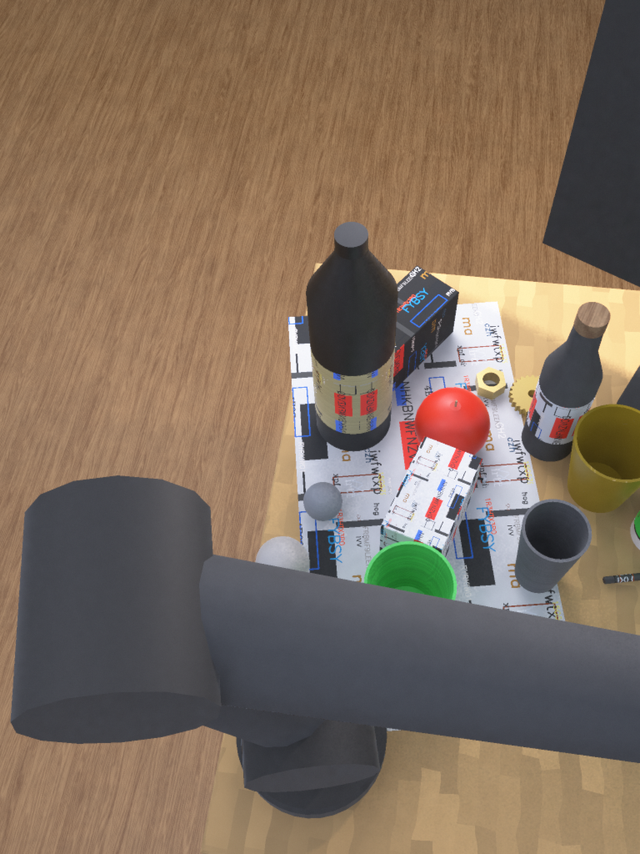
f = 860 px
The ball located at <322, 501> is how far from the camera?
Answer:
About 3.0 ft
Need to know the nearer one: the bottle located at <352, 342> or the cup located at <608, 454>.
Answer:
The bottle
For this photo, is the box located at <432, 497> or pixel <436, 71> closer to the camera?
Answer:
The box located at <432, 497>
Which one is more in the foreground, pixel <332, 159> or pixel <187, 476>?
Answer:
Pixel <187, 476>
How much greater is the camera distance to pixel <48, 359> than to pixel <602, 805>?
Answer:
About 4.1 ft
